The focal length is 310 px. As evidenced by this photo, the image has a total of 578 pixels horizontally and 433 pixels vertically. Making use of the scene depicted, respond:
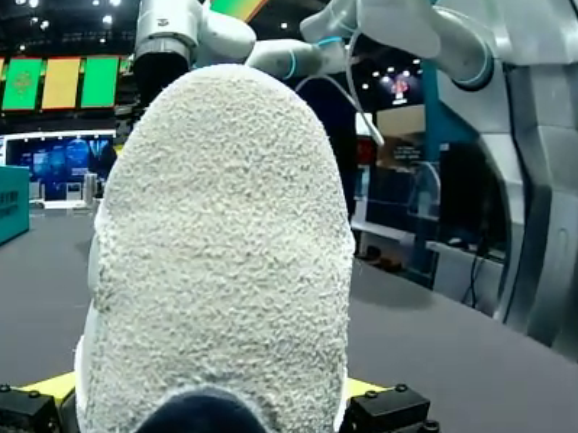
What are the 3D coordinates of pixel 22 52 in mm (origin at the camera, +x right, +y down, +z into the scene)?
(-4552, -3432, 3494)

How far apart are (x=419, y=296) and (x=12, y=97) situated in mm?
6418

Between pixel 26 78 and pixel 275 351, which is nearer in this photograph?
pixel 275 351

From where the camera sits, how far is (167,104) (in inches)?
2.57

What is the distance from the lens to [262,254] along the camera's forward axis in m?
0.062

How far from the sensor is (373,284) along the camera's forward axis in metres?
0.380

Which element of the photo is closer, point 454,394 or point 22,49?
point 454,394

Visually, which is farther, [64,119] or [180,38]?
[64,119]

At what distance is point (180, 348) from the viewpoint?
0.054m

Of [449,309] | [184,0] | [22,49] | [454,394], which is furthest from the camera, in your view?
[22,49]

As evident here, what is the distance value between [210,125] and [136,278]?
0.037m

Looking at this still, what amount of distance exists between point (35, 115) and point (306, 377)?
20.690ft

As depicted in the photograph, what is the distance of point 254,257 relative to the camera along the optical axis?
0.061 meters

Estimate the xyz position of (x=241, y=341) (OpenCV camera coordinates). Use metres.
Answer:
(-0.009, 0.025, 0.057)

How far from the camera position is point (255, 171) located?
6.6cm

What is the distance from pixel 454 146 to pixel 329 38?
80.5 cm

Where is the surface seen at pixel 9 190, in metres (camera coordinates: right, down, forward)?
(-0.484, -0.071, 0.377)

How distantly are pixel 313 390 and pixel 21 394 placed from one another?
0.080m

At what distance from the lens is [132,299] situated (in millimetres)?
55

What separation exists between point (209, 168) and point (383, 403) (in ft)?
0.258

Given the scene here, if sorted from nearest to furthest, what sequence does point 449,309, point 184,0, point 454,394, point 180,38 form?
point 454,394 → point 449,309 → point 180,38 → point 184,0

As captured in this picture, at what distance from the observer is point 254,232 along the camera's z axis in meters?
0.063

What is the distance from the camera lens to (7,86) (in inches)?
136.60
